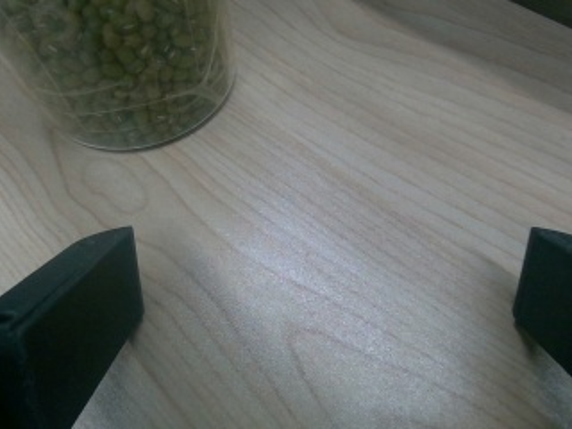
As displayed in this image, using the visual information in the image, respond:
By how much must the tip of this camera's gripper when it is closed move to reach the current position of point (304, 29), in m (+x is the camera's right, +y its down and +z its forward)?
(-0.005, -0.061, 0.001)

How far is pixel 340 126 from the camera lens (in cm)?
9.6

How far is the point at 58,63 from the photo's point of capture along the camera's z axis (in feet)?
0.233

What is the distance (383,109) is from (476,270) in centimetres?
4.5

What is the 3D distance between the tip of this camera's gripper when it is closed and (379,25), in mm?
64

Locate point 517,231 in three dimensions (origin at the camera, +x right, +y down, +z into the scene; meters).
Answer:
(0.049, 0.004, 0.080)

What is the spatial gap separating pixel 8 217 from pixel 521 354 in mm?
109

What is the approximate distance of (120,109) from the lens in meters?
0.081

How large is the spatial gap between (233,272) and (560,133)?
0.084 m

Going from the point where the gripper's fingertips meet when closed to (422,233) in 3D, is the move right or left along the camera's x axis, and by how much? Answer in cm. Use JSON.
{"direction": "right", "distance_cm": 1.8}

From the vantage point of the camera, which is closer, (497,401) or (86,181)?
(497,401)

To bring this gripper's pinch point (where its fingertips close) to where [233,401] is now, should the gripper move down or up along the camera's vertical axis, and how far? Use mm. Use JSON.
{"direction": "down", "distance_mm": 26}

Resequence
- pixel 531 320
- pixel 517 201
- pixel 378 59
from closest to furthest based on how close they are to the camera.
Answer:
pixel 531 320 → pixel 517 201 → pixel 378 59

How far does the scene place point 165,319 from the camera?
0.246ft

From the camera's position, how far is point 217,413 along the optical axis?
0.219ft

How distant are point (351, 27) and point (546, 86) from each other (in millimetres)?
55

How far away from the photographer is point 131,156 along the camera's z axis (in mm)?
94

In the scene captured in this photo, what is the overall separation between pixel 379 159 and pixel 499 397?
0.053 metres

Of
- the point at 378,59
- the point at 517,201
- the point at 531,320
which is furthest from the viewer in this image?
the point at 378,59

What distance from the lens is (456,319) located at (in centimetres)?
7.2

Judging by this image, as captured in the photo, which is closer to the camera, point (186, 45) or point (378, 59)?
point (186, 45)

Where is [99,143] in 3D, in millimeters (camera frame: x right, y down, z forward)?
(-44, -17, 91)

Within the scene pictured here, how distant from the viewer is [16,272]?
81 millimetres

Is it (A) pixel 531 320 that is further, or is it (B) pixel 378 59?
(B) pixel 378 59

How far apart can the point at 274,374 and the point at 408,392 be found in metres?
0.024

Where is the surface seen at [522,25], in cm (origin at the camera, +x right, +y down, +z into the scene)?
(6.9, -5.5, 11.1)

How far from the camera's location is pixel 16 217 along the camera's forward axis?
0.286ft
